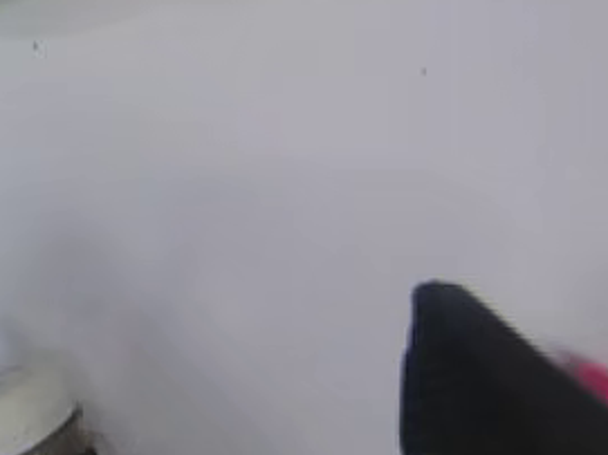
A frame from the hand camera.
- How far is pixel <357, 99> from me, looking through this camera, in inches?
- Close to 13.3 inches.
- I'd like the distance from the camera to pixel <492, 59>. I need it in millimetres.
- It's 344 millimetres away.
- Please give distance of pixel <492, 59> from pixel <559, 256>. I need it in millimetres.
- ~64 millimetres
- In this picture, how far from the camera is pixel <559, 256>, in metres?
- I'd estimate 0.357 metres.
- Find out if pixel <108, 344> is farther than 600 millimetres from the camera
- No.
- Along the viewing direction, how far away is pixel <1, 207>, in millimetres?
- I'd estimate 321 millimetres.
